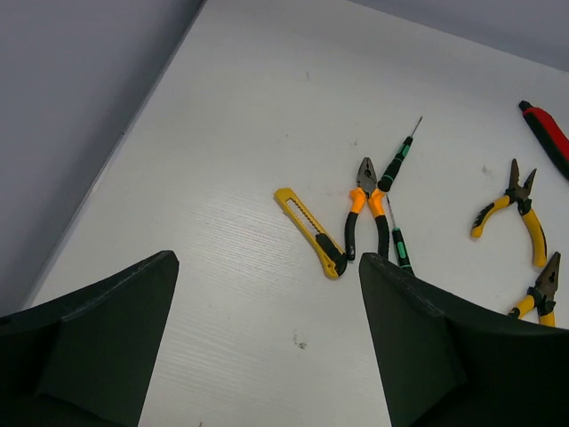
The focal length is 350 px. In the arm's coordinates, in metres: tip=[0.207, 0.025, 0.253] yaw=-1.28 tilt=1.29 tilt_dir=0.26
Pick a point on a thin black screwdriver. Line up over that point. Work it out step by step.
Thin black screwdriver: at (400, 245)
Going straight down, the gripper lands at: (249, 323)
Error right in the picture ≈ 0.177 m
Error up in the picture ≈ 0.093 m
Picture right, in the arm's axes = (cos(yaw), sin(yaw)) = (cos(-1.28), sin(-1.28)) = (0.287, -0.958)
Picture up, in the arm's axes = (-sin(yaw), cos(yaw)) = (0.958, 0.287)
Move = error right * picture right + error up * picture up = 0.177 * (0.287, -0.958) + 0.093 * (0.958, 0.287) = (0.140, -0.143) m
Goal = tip + move = (0.207, 0.025) + (0.140, -0.143) = (0.347, -0.118) m
Distance to move = sqrt(0.140^2 + (-0.143)^2) = 0.200 m
Lined up before the move (within 0.02 m)? 0.200 >= 0.02, so no
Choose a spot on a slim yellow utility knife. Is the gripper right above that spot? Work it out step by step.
Slim yellow utility knife: at (331, 253)
Going straight down, the gripper lands at: (249, 323)
Error right in the picture ≈ 0.090 m
Error up in the picture ≈ 0.078 m
Picture right, in the arm's axes = (cos(yaw), sin(yaw)) = (cos(-1.28), sin(-1.28)) = (0.287, -0.958)
Picture up, in the arm's axes = (-sin(yaw), cos(yaw)) = (0.958, 0.287)
Move = error right * picture right + error up * picture up = 0.090 * (0.287, -0.958) + 0.078 * (0.958, 0.287) = (0.101, -0.064) m
Goal = tip + move = (0.207, 0.025) + (0.101, -0.064) = (0.308, -0.039) m
Distance to move = sqrt(0.101^2 + (-0.064)^2) = 0.120 m
Lined up (within 0.02 m)? 0.120 >= 0.02, so no
